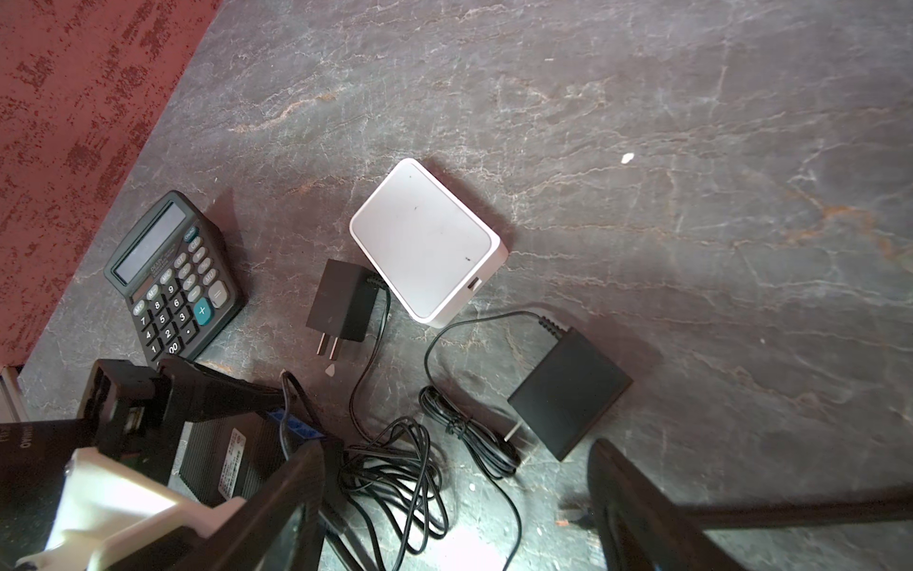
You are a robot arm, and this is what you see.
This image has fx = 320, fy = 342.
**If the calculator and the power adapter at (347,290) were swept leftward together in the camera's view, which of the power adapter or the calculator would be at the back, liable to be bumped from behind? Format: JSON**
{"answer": "the power adapter"}

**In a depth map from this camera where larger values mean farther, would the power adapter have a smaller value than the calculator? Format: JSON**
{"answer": "yes"}

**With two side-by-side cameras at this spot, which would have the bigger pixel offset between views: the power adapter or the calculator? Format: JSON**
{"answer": "the power adapter"}

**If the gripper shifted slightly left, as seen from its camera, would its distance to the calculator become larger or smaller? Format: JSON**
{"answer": "smaller"}

